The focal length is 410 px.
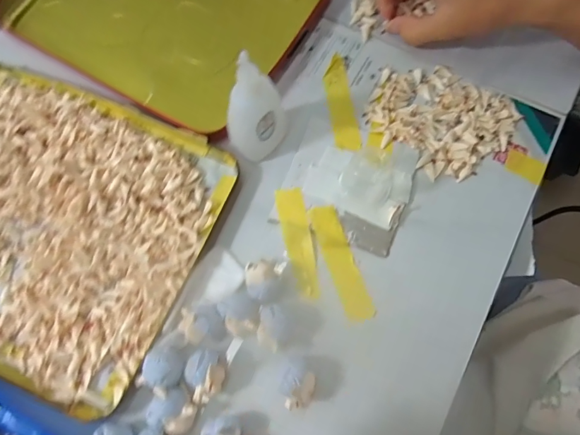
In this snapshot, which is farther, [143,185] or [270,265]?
[143,185]

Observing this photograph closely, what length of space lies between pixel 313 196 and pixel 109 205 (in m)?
0.147

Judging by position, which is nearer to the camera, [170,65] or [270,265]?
[270,265]

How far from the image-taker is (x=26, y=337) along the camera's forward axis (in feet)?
0.857

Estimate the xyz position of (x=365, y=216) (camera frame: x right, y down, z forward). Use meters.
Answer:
(0.054, -0.001, 0.292)

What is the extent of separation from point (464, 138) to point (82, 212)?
0.939 feet

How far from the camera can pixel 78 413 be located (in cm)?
25.0

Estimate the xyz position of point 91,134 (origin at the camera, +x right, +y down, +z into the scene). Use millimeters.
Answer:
(-147, -62, 303)

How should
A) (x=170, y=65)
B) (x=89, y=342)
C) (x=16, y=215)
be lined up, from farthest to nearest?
(x=170, y=65)
(x=16, y=215)
(x=89, y=342)

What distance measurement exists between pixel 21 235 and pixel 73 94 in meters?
0.119

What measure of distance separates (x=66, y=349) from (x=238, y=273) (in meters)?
0.117

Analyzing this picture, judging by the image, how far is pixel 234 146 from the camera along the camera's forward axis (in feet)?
0.988

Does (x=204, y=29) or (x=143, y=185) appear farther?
(x=204, y=29)

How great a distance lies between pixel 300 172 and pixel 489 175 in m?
0.143

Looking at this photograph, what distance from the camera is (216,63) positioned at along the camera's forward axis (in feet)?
1.140

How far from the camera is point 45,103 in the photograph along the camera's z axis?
32.1 cm

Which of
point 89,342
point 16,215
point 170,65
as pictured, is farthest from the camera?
point 170,65

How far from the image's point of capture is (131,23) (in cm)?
36.1

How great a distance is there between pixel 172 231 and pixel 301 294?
10.1cm

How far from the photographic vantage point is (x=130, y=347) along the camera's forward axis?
0.263 metres

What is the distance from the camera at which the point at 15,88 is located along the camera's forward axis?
1.080 feet

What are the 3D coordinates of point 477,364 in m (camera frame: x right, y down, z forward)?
(0.155, 0.122, 0.338)

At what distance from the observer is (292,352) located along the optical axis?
260 millimetres
